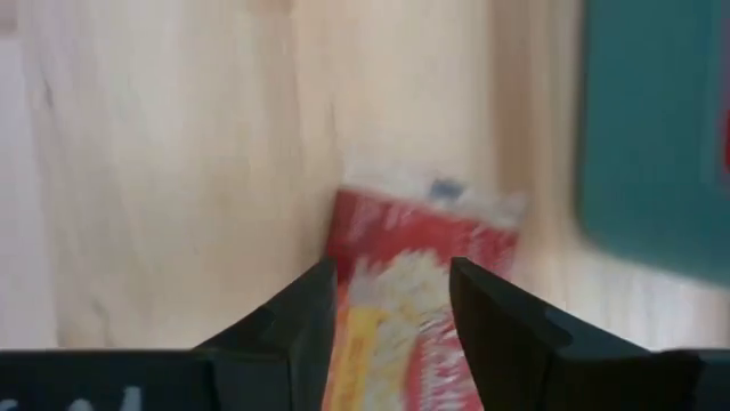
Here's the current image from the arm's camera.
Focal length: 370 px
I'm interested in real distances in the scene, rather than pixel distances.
how far apart point 66,231 and point 464,34 -> 208 mm
How far does point 383,279 sit from point 478,306? -> 86 mm
Need depth of point 405,291 from the camera. -> 173 mm
which one is more distant point 383,279 or point 493,283 -> point 383,279
Who is nearer to the camera, point 478,306 or point 400,217? -> point 478,306
